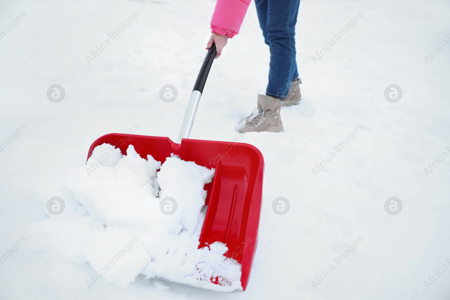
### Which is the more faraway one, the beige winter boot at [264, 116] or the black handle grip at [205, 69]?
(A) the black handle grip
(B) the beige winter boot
(B) the beige winter boot

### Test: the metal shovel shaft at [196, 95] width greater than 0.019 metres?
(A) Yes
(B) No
(A) Yes

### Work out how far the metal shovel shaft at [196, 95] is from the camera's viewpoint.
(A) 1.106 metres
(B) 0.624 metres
(A) 1.106 metres

